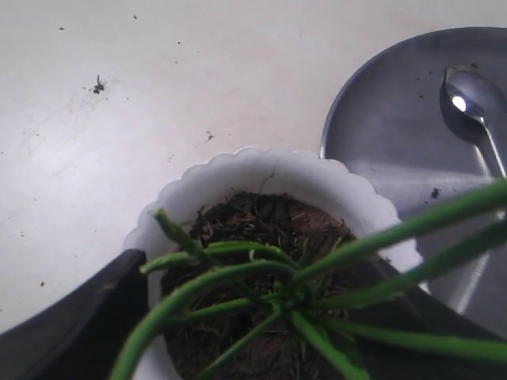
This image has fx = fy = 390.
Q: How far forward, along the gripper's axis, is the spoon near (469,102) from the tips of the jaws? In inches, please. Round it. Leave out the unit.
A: 7
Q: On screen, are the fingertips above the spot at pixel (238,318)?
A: yes
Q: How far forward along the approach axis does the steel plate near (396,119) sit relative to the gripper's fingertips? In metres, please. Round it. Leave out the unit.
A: 0.18
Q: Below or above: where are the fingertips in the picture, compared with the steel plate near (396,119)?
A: below
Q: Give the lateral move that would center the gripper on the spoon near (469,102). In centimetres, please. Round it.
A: right by 16
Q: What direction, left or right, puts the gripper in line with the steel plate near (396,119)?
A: right
